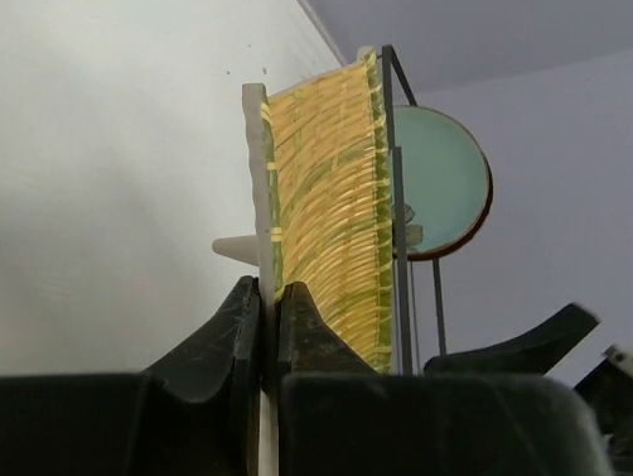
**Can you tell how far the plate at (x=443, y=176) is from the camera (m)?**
0.621 m, roughly.

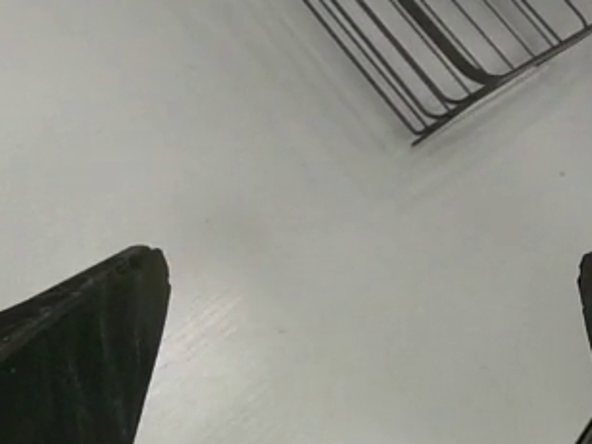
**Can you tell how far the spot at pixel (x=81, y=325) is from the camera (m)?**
0.118 m, roughly.

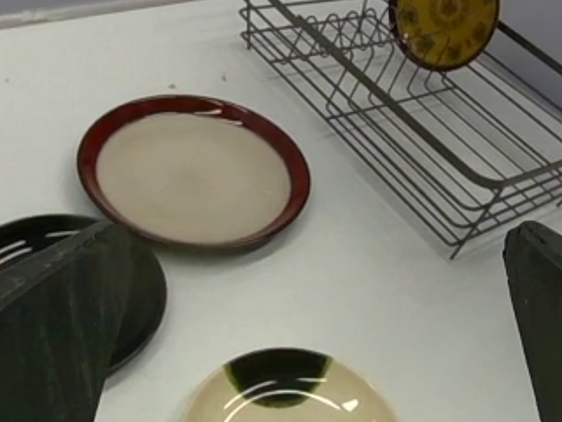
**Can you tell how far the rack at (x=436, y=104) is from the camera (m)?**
0.806 m, roughly.

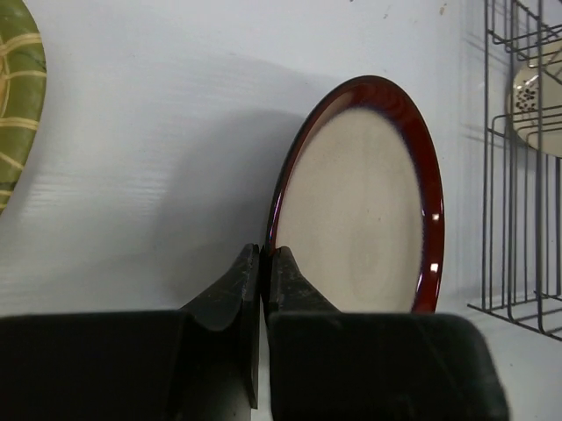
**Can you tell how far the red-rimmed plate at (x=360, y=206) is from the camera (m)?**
0.201 m, roughly.

